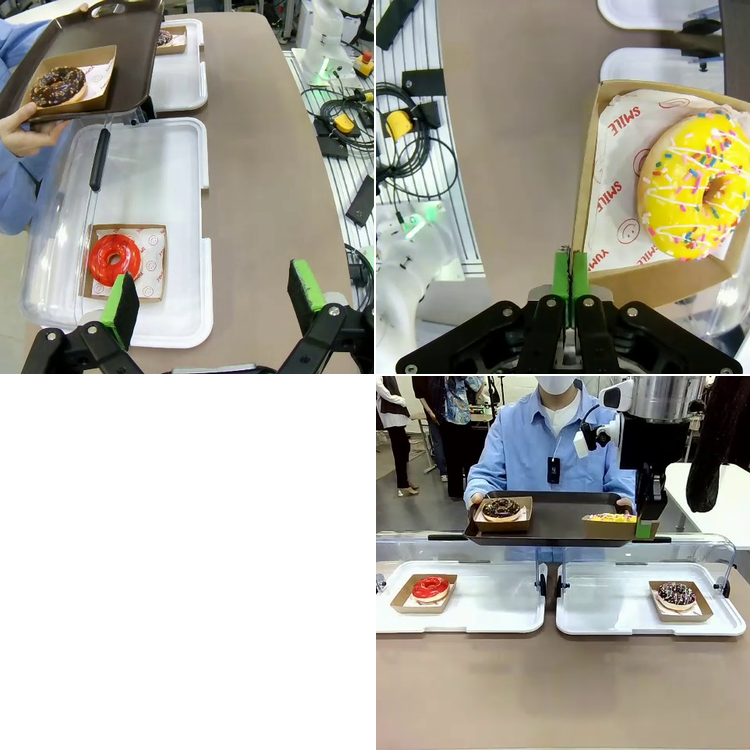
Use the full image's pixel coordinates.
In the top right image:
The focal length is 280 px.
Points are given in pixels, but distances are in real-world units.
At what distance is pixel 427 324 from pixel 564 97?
2042 millimetres

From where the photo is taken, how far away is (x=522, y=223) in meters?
0.491

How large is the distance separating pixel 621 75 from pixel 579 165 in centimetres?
15.8

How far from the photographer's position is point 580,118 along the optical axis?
1.407ft

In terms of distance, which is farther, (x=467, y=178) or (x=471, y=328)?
(x=467, y=178)

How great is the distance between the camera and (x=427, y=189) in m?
0.619

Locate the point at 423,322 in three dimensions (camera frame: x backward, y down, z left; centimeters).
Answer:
(-177.4, 102.0, 105.8)

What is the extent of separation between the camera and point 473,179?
0.462 meters

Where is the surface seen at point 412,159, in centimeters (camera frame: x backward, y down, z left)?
(-58.3, -6.6, 34.7)

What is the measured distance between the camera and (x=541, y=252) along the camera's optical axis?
1.683 ft

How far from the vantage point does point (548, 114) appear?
0.426 meters

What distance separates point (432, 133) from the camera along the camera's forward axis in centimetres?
57.2

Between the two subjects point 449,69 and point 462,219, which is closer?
point 449,69

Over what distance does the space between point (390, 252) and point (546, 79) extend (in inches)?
18.89

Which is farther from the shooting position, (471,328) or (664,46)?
(664,46)

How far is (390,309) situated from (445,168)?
1.087 ft

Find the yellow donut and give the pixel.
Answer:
[701,196]

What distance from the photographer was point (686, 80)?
40.0 centimetres
